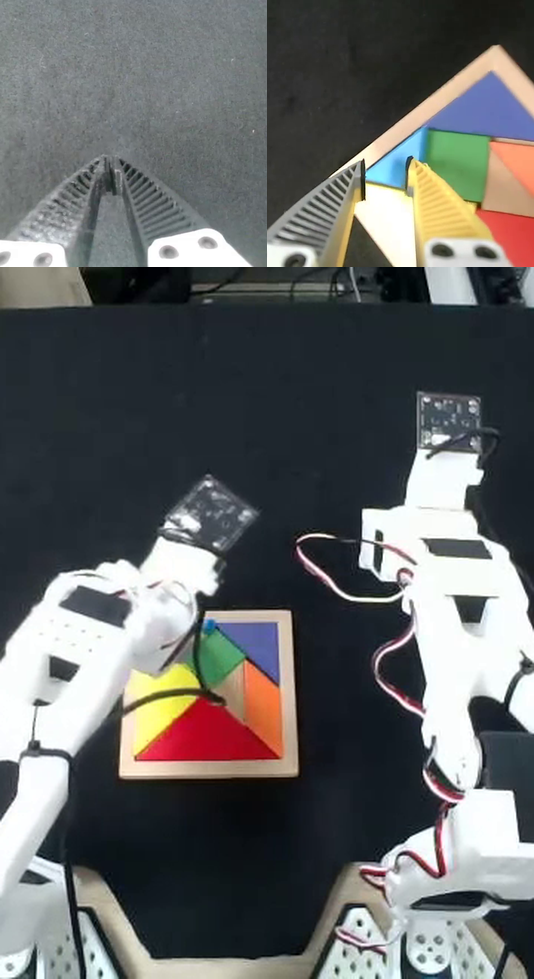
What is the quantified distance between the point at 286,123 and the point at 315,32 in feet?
0.197

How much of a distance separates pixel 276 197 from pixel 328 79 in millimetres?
84

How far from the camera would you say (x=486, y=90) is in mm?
138

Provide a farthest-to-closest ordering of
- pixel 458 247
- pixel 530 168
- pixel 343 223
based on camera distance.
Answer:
pixel 530 168
pixel 343 223
pixel 458 247

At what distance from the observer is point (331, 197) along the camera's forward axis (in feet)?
0.326

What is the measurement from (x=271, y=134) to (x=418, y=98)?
0.096m

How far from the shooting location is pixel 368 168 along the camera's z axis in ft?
0.478

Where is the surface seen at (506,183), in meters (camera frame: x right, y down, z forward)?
(0.055, 0.026, 0.138)

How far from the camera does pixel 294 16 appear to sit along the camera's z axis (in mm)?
152

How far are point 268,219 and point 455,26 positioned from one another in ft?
0.546

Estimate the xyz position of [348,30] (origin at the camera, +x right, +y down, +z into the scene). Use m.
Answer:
(-0.032, -0.063, 0.151)

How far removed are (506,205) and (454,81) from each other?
0.233 feet

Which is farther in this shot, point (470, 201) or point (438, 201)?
point (470, 201)

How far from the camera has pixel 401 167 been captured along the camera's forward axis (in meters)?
0.142

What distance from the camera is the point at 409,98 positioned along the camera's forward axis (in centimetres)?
15.0

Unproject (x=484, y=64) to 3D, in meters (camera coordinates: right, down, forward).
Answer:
(0.044, -0.037, 0.139)

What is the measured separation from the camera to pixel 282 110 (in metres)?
0.156

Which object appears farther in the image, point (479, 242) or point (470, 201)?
point (470, 201)

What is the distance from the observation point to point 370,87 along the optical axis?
152 mm

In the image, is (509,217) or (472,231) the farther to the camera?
(509,217)

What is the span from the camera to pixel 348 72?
152 mm

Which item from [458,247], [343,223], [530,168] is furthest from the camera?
[530,168]
